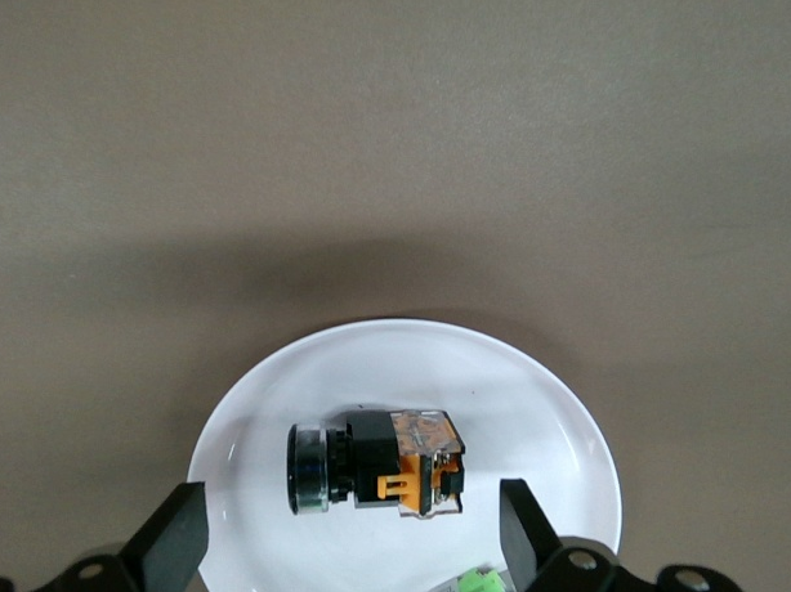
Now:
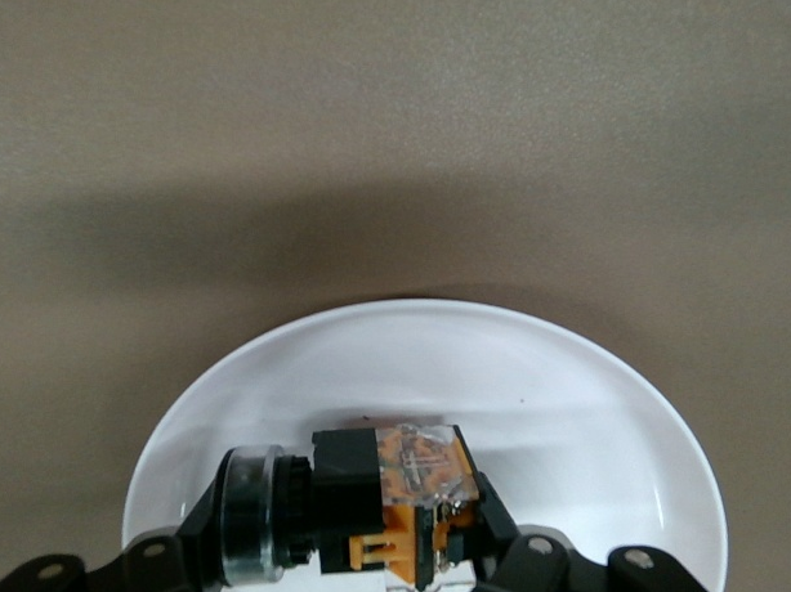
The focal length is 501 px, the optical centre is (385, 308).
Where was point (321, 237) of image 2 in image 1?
[329, 276]
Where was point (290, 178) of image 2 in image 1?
[308, 235]
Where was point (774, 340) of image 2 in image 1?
[652, 346]
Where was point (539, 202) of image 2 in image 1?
[481, 251]
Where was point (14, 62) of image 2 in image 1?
[121, 159]
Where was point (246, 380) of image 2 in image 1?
[276, 377]
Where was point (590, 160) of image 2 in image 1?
[515, 222]
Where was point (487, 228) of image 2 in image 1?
[445, 269]
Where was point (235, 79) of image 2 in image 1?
[270, 169]
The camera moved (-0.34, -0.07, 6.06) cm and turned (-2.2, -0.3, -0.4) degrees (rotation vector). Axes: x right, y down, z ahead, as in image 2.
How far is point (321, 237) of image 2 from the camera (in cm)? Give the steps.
Same point in image 1: (329, 276)
Lens distortion: small
With the camera's turn undone = (329, 276) rotated by (2.2, 0.3, 0.4) degrees = (332, 256)
Disparity in y = 256 - 237 = 19 px
Pixels from centre = 256 - 308 = -52 px
Depth = (focal length * move down - pixels from centre * move ahead) / disparity = (501 * (-0.07) - (-52) * 6.06) / 19 = (-35.07 - (-315.12)) / 19 = 280.05 / 19 = 14.7 cm
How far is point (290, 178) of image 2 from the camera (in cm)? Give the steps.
Same point in image 1: (308, 235)
Lens distortion: small
With the camera's turn undone = (308, 235) rotated by (2.2, 0.3, 0.4) degrees = (311, 215)
Disparity in y = 215 - 178 = 37 px
Pixels from centre = 215 - 308 = -93 px
Depth = (focal length * move down - pixels from centre * move ahead) / disparity = (501 * (-0.07) - (-93) * 6.06) / 37 = (-35.07 - (-563.58)) / 37 = 528.51 / 37 = 14.3 cm
